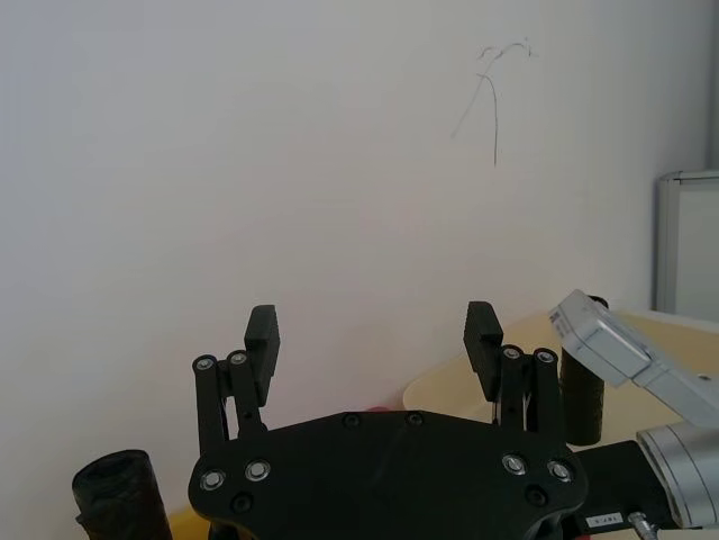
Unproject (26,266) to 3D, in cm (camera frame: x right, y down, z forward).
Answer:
(-22.0, -0.4, 29.0)

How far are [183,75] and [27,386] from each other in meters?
0.243

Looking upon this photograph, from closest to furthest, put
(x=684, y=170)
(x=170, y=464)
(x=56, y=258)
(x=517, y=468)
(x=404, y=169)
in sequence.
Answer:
(x=517, y=468) → (x=56, y=258) → (x=170, y=464) → (x=404, y=169) → (x=684, y=170)

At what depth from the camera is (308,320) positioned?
17.39 inches

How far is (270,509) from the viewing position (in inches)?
3.85

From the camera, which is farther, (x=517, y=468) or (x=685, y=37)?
(x=685, y=37)

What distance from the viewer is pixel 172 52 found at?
0.311 m

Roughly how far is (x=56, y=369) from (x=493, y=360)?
306 mm

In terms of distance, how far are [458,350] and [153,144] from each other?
44.9 centimetres

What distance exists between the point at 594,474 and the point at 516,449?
0.706ft

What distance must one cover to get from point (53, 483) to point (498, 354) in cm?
33.6

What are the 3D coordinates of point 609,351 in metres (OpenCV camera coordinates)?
(0.123, 0.039, 0.215)

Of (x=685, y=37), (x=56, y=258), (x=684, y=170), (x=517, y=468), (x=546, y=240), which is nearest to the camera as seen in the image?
(x=517, y=468)

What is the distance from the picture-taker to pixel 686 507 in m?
0.244

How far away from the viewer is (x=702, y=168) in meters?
1.052

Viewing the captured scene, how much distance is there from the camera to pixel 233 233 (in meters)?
0.375

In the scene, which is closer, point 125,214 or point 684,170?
point 125,214

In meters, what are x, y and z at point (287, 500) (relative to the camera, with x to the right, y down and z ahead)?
(-0.016, 0.052, 0.100)

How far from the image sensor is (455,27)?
463 millimetres

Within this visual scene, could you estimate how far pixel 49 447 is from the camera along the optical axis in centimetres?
31.2

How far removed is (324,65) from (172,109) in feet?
0.453

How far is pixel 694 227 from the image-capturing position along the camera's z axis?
0.887 meters

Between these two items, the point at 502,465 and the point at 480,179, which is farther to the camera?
the point at 480,179
